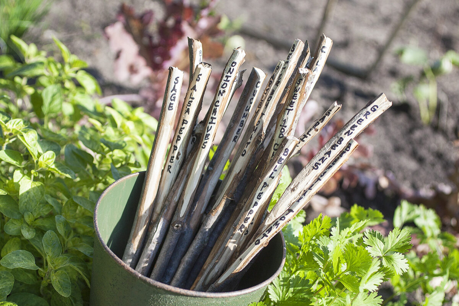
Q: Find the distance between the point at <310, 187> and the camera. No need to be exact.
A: Approximately 49 cm
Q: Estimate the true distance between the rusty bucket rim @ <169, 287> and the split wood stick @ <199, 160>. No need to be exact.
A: Approximately 11 cm
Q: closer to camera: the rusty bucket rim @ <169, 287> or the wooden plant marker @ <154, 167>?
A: The rusty bucket rim
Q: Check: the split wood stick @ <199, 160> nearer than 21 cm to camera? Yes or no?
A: No
